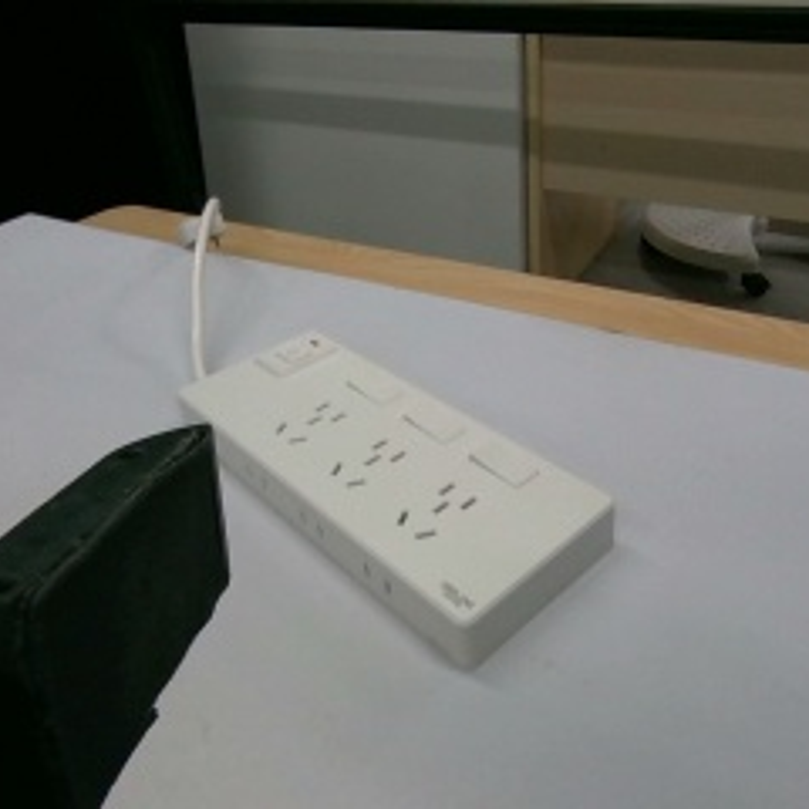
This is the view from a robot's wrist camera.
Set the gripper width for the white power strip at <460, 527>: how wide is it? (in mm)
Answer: 86
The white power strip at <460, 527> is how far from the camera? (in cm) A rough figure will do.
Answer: 28
